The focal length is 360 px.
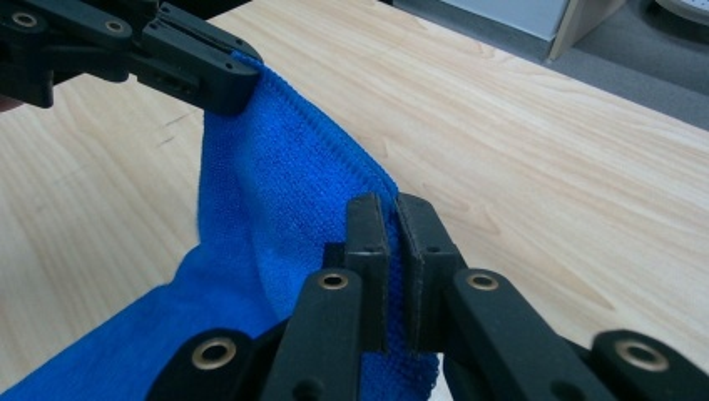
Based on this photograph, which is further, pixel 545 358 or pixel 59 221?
pixel 59 221

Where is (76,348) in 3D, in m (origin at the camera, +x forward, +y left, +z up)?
(0.191, 0.147, -0.079)

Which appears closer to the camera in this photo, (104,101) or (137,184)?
(137,184)

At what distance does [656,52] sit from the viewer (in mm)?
1311

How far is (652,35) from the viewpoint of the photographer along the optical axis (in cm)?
138.1

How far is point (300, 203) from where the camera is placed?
0.135 m

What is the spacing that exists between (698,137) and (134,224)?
42.1 cm

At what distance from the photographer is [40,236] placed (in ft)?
0.833

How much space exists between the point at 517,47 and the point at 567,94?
1258mm

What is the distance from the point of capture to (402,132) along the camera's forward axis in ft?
0.970

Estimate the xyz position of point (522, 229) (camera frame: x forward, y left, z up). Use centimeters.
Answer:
(23.4, -10.9, -1.9)

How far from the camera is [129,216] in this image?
0.854ft

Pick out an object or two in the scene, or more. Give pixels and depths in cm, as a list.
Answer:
- towel (276, 186): 14.4 cm

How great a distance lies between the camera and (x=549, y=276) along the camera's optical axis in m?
0.213

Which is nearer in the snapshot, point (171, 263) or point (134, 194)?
point (171, 263)

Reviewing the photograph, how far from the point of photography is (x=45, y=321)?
215 millimetres

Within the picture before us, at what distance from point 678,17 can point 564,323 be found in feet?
6.197

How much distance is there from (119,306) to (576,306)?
0.266 metres
